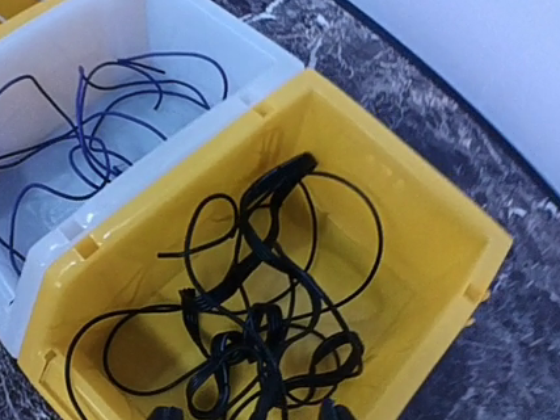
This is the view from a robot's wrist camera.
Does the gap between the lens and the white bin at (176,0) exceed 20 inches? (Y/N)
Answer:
N.
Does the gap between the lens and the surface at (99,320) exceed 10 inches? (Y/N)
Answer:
N.
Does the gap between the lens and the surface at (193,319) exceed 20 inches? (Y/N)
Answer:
N.
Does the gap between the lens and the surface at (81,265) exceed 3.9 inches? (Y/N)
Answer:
Y.
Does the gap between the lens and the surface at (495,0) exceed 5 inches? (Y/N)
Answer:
Y.
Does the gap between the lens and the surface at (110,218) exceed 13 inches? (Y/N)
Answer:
N.
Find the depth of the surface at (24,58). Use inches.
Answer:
7.6
